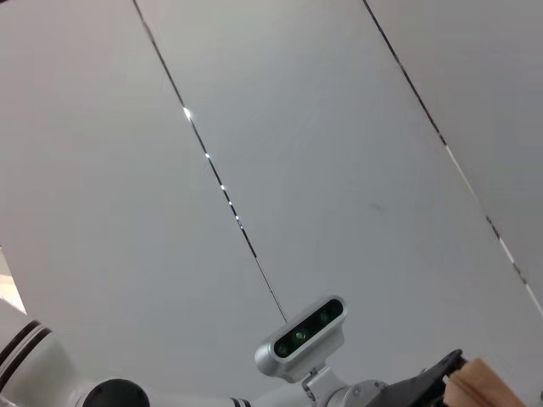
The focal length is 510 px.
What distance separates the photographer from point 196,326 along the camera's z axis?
33.62 inches

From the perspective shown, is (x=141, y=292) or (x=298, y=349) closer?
(x=298, y=349)

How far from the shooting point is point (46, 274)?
84.9 cm

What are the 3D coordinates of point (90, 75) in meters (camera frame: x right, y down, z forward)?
(-0.332, -0.229, 0.920)

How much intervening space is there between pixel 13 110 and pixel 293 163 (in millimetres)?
491

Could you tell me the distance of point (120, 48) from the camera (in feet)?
3.068

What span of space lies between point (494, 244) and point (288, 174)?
382 mm

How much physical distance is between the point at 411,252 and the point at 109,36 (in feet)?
2.185

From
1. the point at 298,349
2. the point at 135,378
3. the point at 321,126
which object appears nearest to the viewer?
the point at 298,349

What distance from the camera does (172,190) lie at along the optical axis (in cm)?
89.4

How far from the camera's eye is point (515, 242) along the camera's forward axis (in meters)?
0.895

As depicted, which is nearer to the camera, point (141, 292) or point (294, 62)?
point (141, 292)

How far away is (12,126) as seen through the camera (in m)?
0.885

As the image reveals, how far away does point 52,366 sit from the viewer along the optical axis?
20.52 inches

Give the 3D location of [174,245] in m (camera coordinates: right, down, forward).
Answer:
(-0.176, 0.070, 0.877)

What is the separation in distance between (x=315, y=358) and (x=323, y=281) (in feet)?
1.279

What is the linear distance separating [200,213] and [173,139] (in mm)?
141

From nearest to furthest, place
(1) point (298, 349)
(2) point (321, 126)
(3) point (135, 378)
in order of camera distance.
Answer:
(1) point (298, 349), (3) point (135, 378), (2) point (321, 126)

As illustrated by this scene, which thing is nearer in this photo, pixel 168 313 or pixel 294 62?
pixel 168 313

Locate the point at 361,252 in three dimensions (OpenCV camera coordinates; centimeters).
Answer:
(14.8, 8.3, 89.6)

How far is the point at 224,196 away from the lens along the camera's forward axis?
0.899 m

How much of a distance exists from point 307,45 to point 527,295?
0.595m

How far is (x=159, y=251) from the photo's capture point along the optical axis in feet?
2.866
